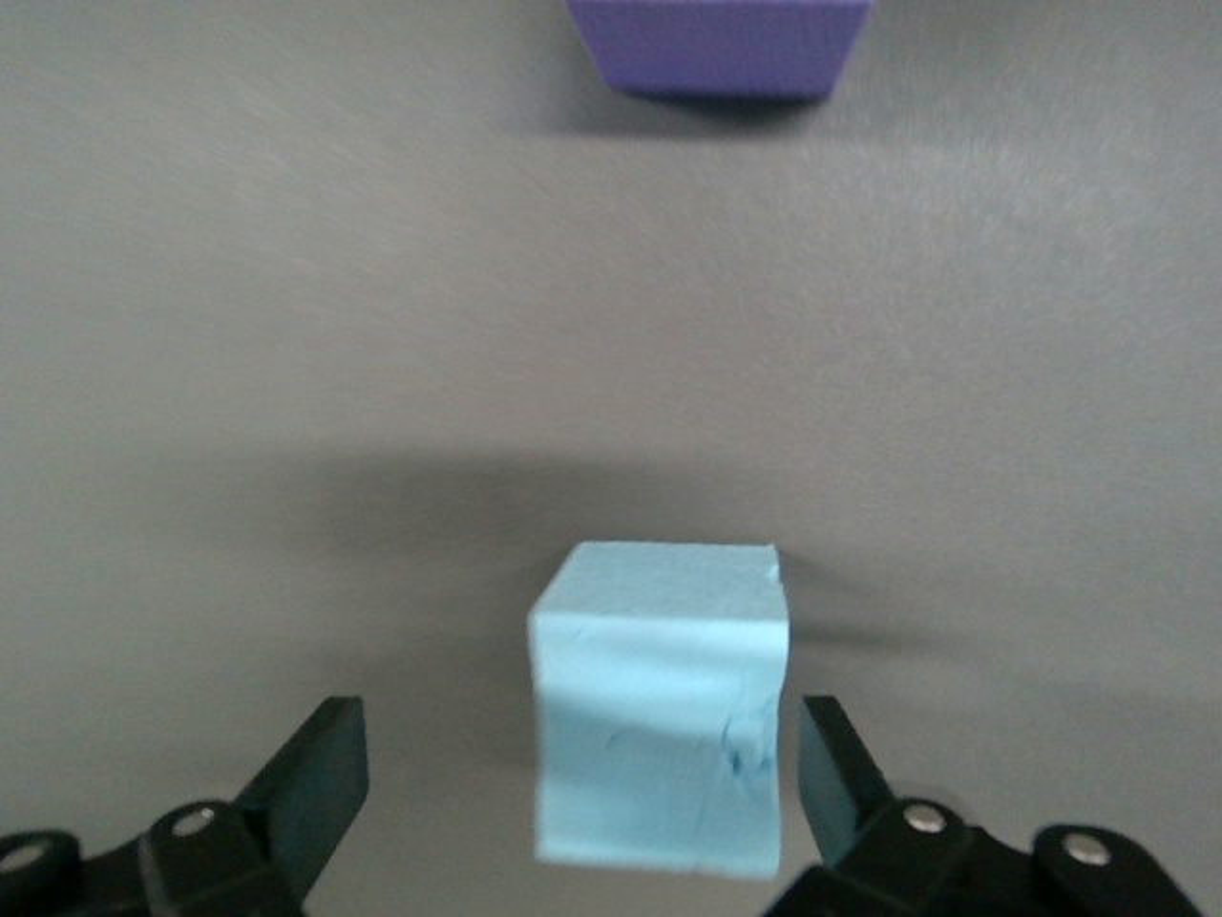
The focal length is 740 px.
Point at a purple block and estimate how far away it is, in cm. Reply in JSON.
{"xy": [716, 46], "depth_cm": 16.9}
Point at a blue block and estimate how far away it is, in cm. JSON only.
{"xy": [659, 734], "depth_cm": 15.6}
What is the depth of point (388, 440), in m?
0.23
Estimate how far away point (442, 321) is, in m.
0.22
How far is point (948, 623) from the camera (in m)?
0.21
